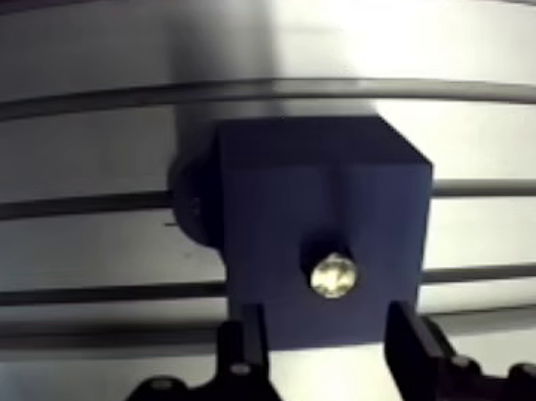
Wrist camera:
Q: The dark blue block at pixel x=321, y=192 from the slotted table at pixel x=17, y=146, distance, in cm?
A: 15 centimeters
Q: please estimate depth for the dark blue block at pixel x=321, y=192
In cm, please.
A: 19 centimeters
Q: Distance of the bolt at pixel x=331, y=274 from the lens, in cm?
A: 20 centimeters
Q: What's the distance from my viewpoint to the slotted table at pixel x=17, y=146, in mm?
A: 249 millimeters
